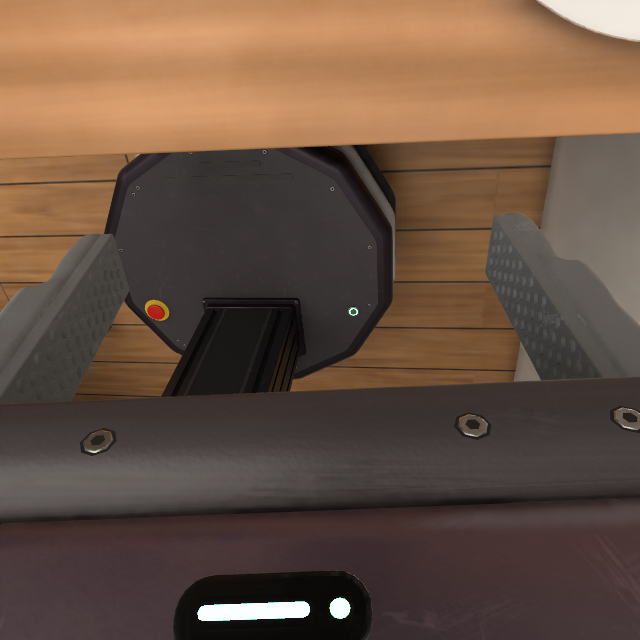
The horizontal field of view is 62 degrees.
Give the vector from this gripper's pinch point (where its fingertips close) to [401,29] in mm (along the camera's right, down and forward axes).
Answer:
(45, -124, 103)

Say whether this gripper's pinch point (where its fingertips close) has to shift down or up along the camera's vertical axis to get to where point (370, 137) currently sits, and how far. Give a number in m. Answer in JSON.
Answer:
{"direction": "up", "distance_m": 0.082}

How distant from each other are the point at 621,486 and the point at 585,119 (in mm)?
270

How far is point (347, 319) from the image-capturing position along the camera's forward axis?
0.972 metres

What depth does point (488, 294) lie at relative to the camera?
1.205 m

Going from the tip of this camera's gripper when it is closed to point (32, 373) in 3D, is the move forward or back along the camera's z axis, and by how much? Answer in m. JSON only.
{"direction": "back", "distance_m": 0.051}

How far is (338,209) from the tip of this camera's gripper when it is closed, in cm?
70.3

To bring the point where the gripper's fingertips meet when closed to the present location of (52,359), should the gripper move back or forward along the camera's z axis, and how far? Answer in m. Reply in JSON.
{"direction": "back", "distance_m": 0.044}

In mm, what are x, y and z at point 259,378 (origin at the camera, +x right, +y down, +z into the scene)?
(-92, 89, 814)

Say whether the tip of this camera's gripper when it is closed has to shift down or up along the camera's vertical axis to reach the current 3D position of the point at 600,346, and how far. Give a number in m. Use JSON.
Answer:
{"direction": "down", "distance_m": 0.025}

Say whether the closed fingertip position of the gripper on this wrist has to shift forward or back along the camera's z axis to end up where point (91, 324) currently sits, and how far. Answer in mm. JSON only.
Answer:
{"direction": "back", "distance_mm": 24}

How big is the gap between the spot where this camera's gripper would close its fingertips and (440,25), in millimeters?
171

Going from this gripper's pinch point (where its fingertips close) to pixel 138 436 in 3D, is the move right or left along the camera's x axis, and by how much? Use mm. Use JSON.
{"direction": "left", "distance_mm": 20}

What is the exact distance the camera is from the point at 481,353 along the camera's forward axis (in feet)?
4.285

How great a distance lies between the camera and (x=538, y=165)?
3.354ft

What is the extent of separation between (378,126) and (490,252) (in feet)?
0.528

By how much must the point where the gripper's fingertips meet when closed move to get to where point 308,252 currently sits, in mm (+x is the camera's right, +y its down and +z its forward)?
(-15, -93, 738)

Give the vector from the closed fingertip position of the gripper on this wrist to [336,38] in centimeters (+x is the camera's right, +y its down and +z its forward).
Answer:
(1.3, -12.2, 10.9)

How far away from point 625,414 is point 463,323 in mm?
1226

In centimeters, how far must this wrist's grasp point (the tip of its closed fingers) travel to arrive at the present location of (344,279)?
76.3
